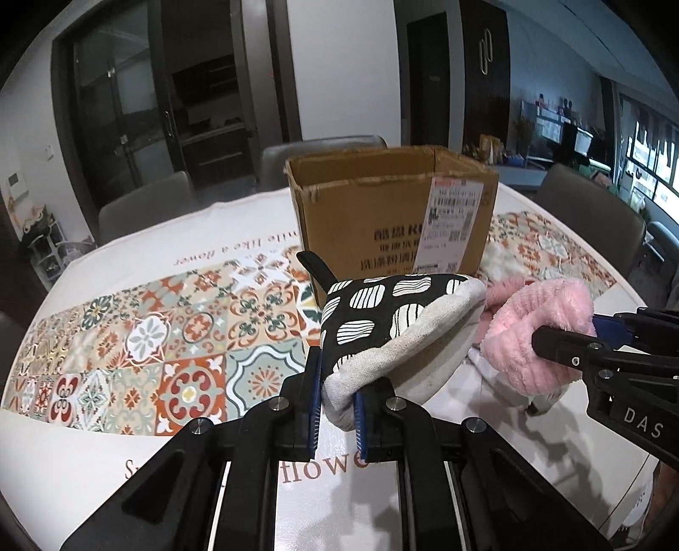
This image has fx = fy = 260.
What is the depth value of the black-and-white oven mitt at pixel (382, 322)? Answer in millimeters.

97 millimeters

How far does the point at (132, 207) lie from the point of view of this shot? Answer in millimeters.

568 millimeters

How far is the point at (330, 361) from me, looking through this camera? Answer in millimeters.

93 millimeters

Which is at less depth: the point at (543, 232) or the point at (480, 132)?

The point at (543, 232)

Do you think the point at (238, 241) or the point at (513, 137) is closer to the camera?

The point at (238, 241)

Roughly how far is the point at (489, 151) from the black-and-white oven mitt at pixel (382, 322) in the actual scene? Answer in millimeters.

2617 millimeters

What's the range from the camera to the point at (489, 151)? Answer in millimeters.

1883 millimeters

